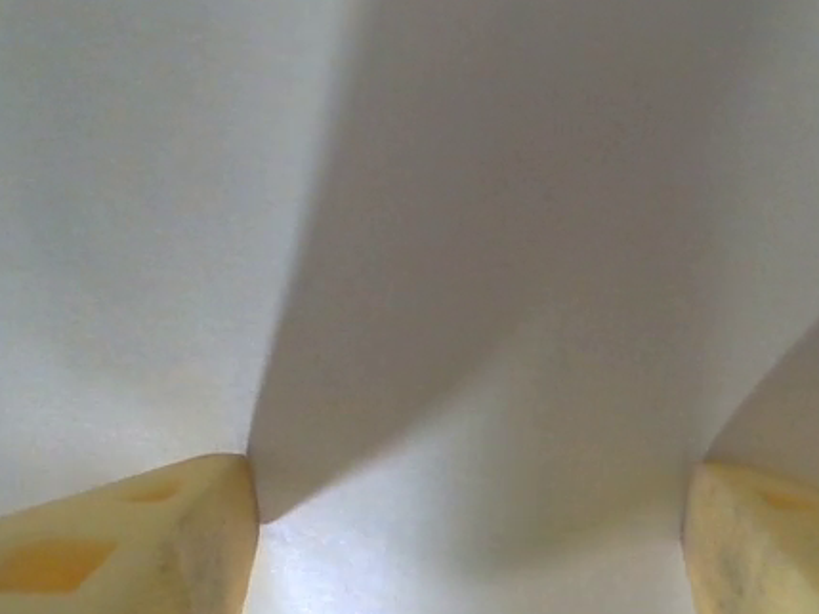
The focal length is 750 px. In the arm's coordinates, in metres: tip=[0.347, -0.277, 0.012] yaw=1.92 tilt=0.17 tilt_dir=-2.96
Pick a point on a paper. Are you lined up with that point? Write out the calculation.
Paper: at (478, 140)
Where the gripper would land: (471, 495)
Gap right in the image ≈ -0.001 m
Gap up in the image ≈ 0.045 m
Image right, in the arm's axes = (cos(yaw), sin(yaw)) = (cos(1.92), sin(1.92)) = (-0.342, 0.940)
Image up, in the arm's axes = (-sin(yaw), cos(yaw)) = (-0.940, -0.342)
Move = gap right × image right + gap up × image up = -0.001 × (-0.342, 0.940) + 0.045 × (-0.940, -0.342) = (-0.042, -0.016) m
Target = tip + move = (0.347, -0.277) + (-0.042, -0.016) = (0.305, -0.293) m
Distance to move = √((-0.042)² + (-0.016)²) = 0.045 m
Lined up (within 0.02 m)? 0.045 ≥ 0.02, so no
